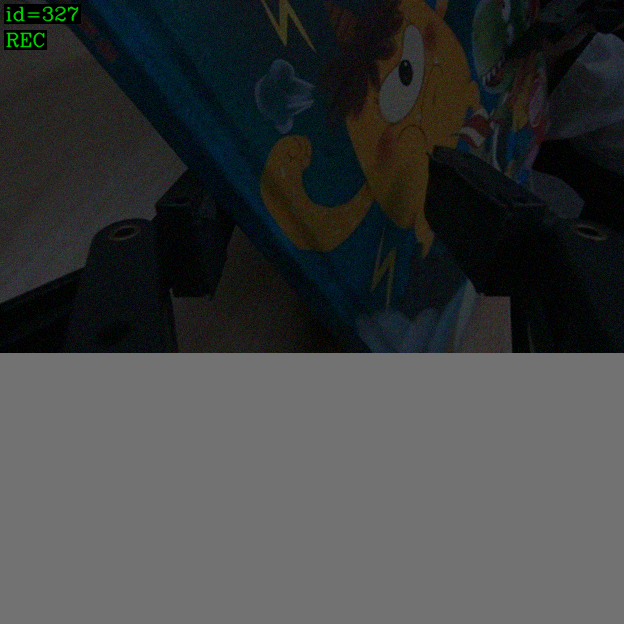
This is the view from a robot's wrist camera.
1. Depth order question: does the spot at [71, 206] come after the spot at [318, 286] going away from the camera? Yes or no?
Yes
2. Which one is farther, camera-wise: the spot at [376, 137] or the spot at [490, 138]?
The spot at [490, 138]
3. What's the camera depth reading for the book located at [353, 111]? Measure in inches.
About 3.4 inches
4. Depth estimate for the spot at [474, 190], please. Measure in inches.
About 2.9 inches
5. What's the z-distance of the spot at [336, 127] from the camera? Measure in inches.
About 3.3 inches
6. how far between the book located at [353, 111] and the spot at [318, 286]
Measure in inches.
About 1.9 inches
